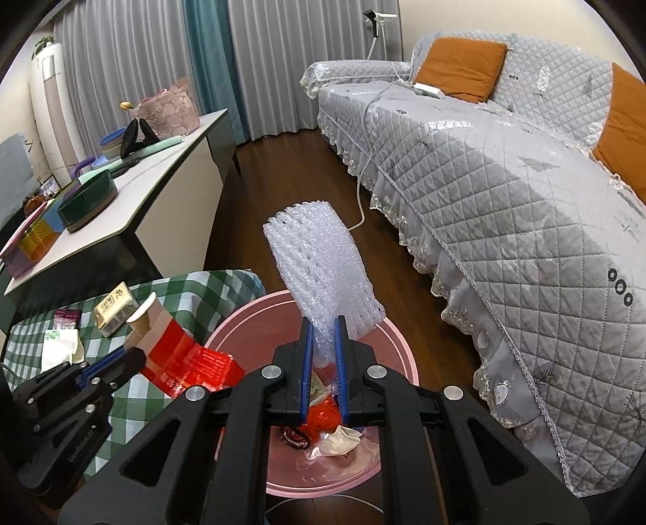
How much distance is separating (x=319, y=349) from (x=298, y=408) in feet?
0.17

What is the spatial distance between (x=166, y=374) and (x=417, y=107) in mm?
755

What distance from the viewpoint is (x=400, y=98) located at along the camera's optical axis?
0.67m

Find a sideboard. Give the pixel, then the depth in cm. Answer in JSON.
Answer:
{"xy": [169, 181], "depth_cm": 39.6}

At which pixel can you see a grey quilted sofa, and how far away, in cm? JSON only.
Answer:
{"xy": [504, 201], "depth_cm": 27.5}

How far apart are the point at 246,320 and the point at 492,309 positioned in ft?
1.26

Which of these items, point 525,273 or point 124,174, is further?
point 124,174

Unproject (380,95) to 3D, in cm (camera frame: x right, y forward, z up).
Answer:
(20.5, 71.6, 60.5)

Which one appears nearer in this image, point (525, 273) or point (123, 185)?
point (525, 273)

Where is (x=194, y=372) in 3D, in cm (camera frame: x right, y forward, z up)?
(-9.8, 15.9, -8.3)

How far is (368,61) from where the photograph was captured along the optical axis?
1176 millimetres

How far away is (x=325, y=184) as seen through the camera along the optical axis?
112.4cm

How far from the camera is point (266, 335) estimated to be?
0.33m

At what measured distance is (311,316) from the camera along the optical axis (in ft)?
0.38

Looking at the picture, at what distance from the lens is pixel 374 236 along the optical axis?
814mm

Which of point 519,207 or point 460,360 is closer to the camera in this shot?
point 519,207

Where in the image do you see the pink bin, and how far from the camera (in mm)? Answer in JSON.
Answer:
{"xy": [403, 347], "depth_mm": 246}

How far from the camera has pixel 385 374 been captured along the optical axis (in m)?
0.07

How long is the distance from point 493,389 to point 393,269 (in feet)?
1.45

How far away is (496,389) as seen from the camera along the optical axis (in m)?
0.32
